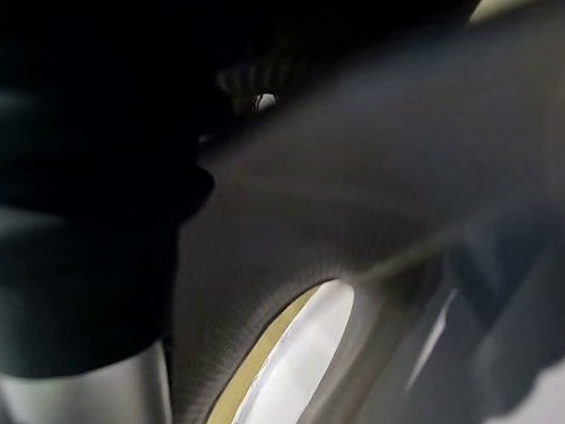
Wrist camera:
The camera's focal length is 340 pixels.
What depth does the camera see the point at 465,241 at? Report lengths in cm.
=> 10.3
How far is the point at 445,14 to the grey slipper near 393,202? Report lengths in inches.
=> 1.6
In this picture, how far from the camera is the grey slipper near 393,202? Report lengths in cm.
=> 9.0
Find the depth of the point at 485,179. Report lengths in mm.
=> 94
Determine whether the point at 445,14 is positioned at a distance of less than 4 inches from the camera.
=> Yes
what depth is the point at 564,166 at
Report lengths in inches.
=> 3.7
